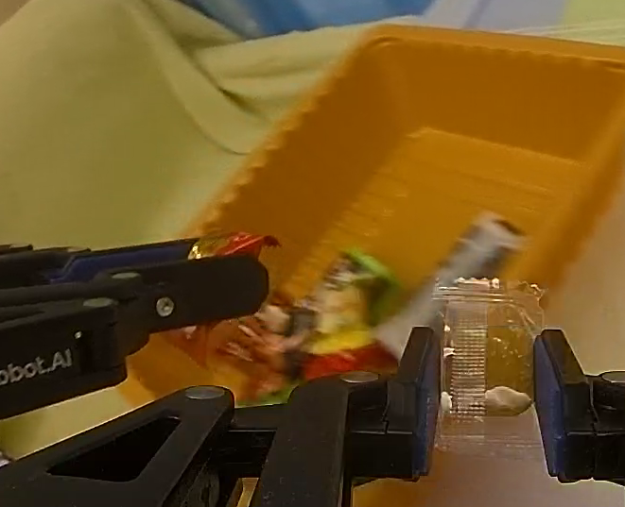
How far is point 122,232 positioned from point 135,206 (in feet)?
0.17

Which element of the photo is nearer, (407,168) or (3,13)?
(407,168)

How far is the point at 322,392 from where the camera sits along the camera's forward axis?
96mm

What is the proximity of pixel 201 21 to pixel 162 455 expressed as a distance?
128.8 cm

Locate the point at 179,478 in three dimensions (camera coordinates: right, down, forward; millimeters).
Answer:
(-16, 25, 76)

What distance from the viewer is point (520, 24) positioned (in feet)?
1.55

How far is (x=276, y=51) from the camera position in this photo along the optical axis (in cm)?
113.5

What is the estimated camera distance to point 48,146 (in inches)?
44.05

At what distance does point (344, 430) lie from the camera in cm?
8.6

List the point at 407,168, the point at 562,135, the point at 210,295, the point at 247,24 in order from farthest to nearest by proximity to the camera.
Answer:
the point at 247,24
the point at 407,168
the point at 562,135
the point at 210,295

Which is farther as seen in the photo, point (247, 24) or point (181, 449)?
point (247, 24)

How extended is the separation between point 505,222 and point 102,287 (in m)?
0.22

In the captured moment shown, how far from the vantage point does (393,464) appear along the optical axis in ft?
0.31

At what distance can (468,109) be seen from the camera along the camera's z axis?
1.337 ft

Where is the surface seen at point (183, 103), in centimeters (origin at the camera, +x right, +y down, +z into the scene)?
(-24.4, -26.8, 127.7)

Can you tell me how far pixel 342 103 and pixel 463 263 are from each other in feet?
0.50

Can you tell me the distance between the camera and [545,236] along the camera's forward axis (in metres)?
0.26

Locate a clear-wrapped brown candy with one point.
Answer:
(489,346)
